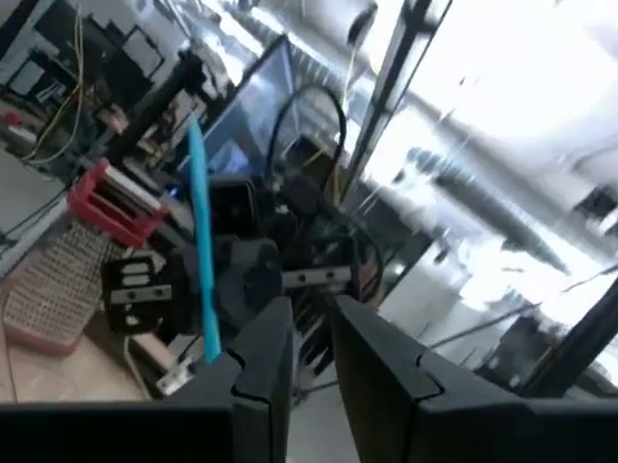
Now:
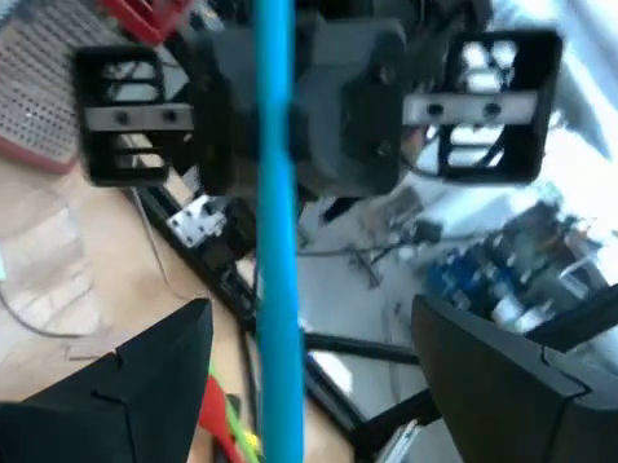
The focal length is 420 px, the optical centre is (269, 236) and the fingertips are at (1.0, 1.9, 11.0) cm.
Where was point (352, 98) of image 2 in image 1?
[249, 279]
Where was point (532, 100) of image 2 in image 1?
[349, 269]
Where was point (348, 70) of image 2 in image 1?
[248, 265]
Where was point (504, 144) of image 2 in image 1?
[348, 291]
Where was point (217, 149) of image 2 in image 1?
[185, 309]
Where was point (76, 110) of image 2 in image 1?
[102, 295]
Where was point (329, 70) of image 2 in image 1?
[238, 265]
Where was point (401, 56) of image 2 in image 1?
[275, 255]
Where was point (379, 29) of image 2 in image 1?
[260, 243]
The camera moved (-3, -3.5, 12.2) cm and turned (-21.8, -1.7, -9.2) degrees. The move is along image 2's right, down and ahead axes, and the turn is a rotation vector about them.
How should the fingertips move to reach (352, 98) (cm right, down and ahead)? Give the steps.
Match in image 1: (249, 279)
Lens distortion: small
With the camera's turn undone = (249, 279) rotated by (21.8, 1.7, 9.2) degrees = (267, 114)
Shift in x = 267 - 352 = -85 px
Pixels from centre = 267 - 269 = -2 px
Depth = (focal length × move right - pixels from centre × move ahead) / shift = (420 × (-3) - (-2) × 12.2) / (-85) = (-1260 - (-24.4)) / (-85) = -1235.6 / (-85) = 14.5 cm
Right of the camera = (x - centre x) × depth / focal length = (352 - 269) × 14.5 / 420 = 2.9 cm
Down from the camera = (y - centre y) × depth / focal length = (98 - 236) × 14.5 / 420 = -4.8 cm
Offset = (right, down, depth) - fingertips = (2.9, -4.8, 14.5) - (1.0, 1.9, 11.0) = (1.9, -6.7, 3.5) cm
Between the fingers? no
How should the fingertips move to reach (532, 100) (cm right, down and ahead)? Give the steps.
Match in image 1: (349, 269)
Lens distortion: small
With the camera's turn undone = (349, 269) rotated by (21.8, 1.7, 9.2) degrees = (372, 120)
Shift in x = 372 - 532 = -160 px
Pixels from centre = 372 - 269 = 103 px
Depth = (focal length × move right - pixels from centre × move ahead) / shift = (420 × (-3) - 103 × 12.2) / (-160) = (-1260 - 1256.6) / (-160) = -2516.6 / (-160) = 15.7 cm
Right of the camera = (x - centre x) × depth / focal length = (532 - 269) × 15.7 / 420 = 9.8 cm
Down from the camera = (y - centre y) × depth / focal length = (100 - 236) × 15.7 / 420 = -5.1 cm
Offset = (right, down, depth) - fingertips = (9.8, -5.1, 15.7) - (1.0, 1.9, 11.0) = (8.8, -7.0, 4.7) cm
Between the fingers? no
